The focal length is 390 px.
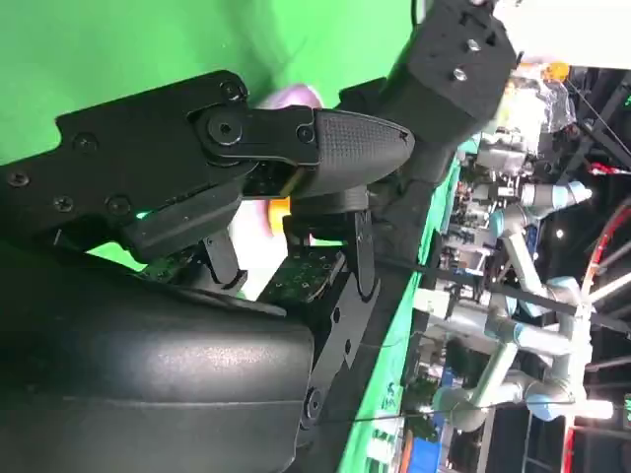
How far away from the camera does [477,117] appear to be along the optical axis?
0.171 m

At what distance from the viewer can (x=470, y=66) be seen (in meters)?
0.174

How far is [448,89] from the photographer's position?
0.168m

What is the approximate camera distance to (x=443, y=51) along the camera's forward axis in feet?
0.568

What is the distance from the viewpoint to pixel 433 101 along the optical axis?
171 millimetres

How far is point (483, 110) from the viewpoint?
0.563 ft

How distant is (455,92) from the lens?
16.9cm

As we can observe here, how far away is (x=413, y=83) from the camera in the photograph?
0.551ft

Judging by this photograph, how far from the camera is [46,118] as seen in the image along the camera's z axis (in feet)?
0.520
